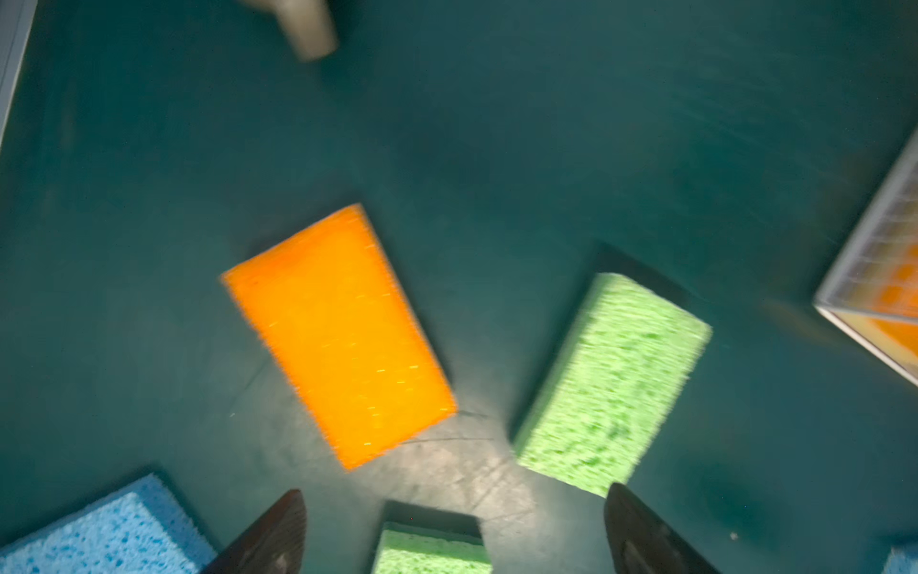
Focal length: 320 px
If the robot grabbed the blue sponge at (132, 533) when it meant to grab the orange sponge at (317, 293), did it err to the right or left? left
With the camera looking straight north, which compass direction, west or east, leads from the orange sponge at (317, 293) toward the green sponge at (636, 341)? east
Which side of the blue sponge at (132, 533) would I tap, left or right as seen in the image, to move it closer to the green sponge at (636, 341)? left
